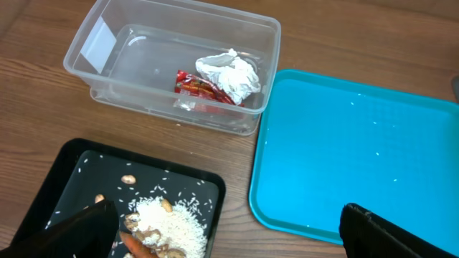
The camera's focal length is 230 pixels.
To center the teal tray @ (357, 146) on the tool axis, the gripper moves 24 cm right and 15 cm down.
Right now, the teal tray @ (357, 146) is 41 cm from the gripper tips.
